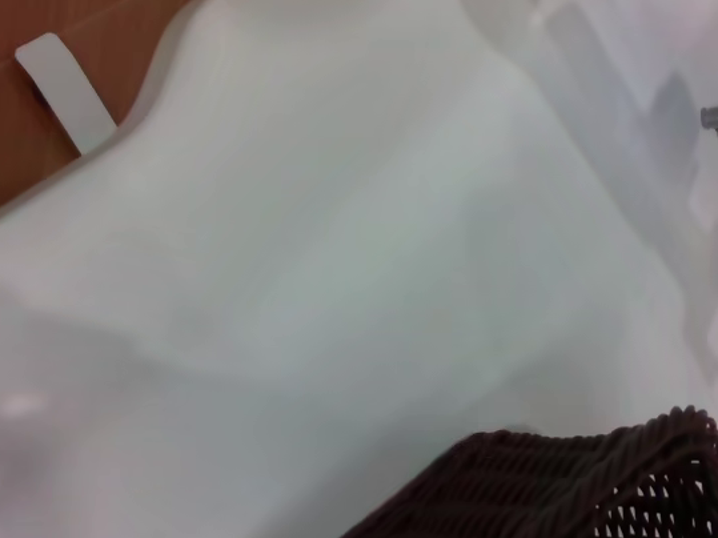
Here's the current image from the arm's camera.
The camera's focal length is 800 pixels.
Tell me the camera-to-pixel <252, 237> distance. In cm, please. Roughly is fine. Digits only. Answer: 29
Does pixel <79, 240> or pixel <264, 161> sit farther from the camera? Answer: pixel <264, 161>
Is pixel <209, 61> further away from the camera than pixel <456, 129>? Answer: No.
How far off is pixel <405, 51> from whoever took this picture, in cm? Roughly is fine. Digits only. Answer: 33
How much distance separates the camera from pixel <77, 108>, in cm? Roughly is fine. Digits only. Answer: 108
